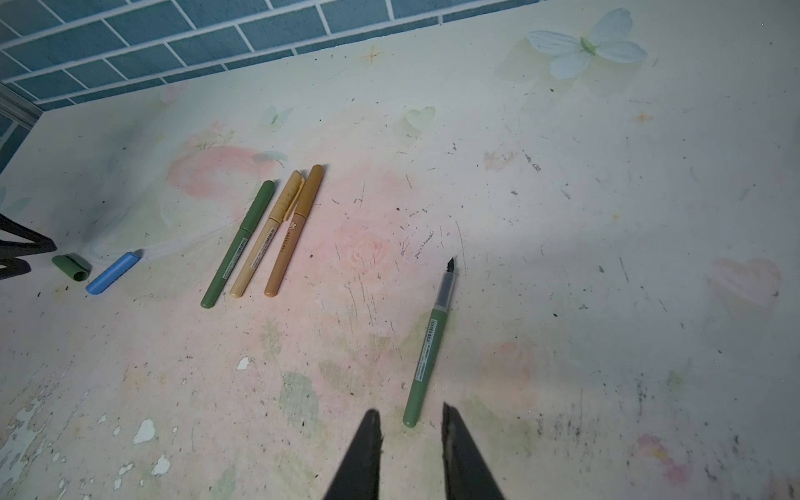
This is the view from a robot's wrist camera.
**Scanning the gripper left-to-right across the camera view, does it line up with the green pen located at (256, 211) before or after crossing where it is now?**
before

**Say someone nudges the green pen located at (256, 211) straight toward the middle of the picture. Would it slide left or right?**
right

